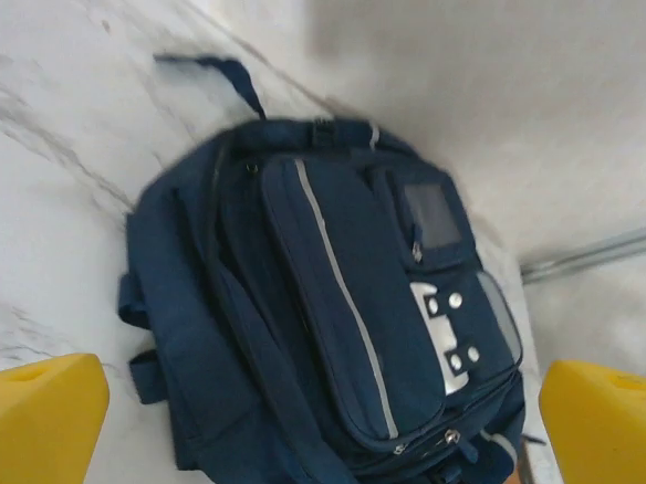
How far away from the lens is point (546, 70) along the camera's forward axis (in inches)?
17.82

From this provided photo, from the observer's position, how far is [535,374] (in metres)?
0.725

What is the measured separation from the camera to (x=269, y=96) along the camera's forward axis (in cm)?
45.9

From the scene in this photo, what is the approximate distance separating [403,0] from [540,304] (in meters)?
0.648

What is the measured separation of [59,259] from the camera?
25.9 centimetres

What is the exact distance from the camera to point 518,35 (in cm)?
42.1

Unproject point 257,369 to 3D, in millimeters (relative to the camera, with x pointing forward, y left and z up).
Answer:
(249, 38, -74)

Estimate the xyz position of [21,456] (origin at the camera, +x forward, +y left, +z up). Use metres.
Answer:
(0.070, 0.050, -0.035)

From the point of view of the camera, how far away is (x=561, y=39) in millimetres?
421

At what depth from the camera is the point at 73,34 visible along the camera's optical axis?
0.318 meters

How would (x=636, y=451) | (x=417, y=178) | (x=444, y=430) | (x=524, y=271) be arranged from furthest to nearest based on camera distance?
(x=524, y=271) > (x=417, y=178) > (x=444, y=430) > (x=636, y=451)

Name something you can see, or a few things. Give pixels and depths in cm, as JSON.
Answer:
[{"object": "backpack", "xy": [332, 315], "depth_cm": 30.7}]

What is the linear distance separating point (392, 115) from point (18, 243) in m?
0.417

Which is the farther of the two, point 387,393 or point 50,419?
point 387,393

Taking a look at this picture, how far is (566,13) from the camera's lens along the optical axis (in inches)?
15.67

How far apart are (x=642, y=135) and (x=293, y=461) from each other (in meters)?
0.546

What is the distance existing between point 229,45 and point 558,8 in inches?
12.34

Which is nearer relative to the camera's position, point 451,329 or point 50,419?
point 50,419
